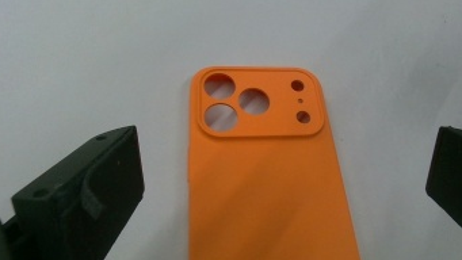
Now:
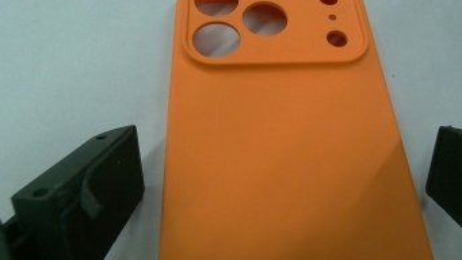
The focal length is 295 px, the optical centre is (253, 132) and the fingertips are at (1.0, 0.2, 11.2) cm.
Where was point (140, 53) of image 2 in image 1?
[161, 121]
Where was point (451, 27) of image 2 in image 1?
[381, 103]
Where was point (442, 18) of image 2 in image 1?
[375, 96]
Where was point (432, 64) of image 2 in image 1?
[368, 131]
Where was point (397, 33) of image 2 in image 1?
[345, 107]
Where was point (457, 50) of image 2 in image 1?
[384, 120]
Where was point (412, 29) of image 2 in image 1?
[355, 104]
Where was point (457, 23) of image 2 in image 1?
[385, 100]
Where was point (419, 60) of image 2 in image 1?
[359, 128]
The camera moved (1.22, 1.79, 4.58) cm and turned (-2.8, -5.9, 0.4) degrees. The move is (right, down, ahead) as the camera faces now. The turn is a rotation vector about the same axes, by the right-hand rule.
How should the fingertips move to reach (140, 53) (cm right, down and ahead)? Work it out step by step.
Same point in image 1: (161, 121)
Lens distortion: small
Without the rotation = (161, 121) rotated by (2.8, 5.9, -0.4) degrees = (193, 108)
Disparity in y = 108 - 53 = 55 px
Pixels from centre = 108 - 132 = -24 px
Depth = (focal length * move down - pixels from centre * move ahead) / disparity = (295 * 1.79 - (-24) * 4.58) / 55 = (528.05 - (-109.92)) / 55 = 637.97 / 55 = 11.6 cm
Right of the camera = (x - centre x) * depth / focal length = (140 - 253) * 11.6 / 295 = -4.4 cm
Down from the camera = (y - centre y) * depth / focal length = (53 - 132) * 11.6 / 295 = -3.1 cm
Offset = (right, down, depth) - fingertips = (-4.4, -3.1, 11.6) - (1.0, 0.2, 11.2) = (-5.4, -3.3, 0.4) cm
Between the fingers? no
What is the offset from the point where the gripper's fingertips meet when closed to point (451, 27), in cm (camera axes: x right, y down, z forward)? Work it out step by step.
Same point in image 1: (381, 103)
Lens distortion: small
Without the rotation = (381, 103) rotated by (2.8, 5.9, -0.4) degrees = (420, 85)
Disparity in y = 85 - 27 = 58 px
Pixels from centre = 85 - 132 = -47 px
Depth = (focal length * move down - pixels from centre * move ahead) / disparity = (295 * 1.79 - (-47) * 4.58) / 58 = (528.05 - (-215.26)) / 58 = 743.31 / 58 = 12.8 cm
Right of the camera = (x - centre x) * depth / focal length = (451 - 253) * 12.8 / 295 = 8.6 cm
Down from the camera = (y - centre y) * depth / focal length = (27 - 132) * 12.8 / 295 = -4.6 cm
Offset = (right, down, depth) - fingertips = (8.6, -4.6, 12.8) - (1.0, 0.2, 11.2) = (7.6, -4.8, 1.6) cm
Between the fingers? no
